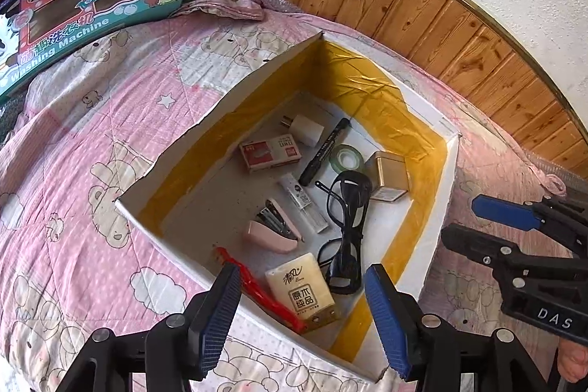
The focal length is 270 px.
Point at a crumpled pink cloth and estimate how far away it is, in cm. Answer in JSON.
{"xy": [229, 0], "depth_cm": 41.1}
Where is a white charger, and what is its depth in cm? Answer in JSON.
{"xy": [308, 128], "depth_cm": 34.7}
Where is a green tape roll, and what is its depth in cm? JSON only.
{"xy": [347, 159], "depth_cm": 36.8}
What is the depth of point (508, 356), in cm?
5.1
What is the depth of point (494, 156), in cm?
51.7
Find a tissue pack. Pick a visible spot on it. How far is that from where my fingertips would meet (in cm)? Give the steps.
Where the fingertips would meet: pixel (302, 269), depth ~ 13.1 cm
Tissue pack: pixel (301, 289), depth ~ 25.0 cm
Forward = object depth - fingertip depth = 25.0 - 13.1 = 11.9 cm
Right of the fingertips ~ -0.1 cm
Down from the fingertips ~ 5.3 cm
Distance = sqrt(forward**2 + right**2 + down**2) = sqrt(11.9**2 + (-0.1)**2 + 5.3**2) = 13.0 cm
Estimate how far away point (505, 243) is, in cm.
12.1
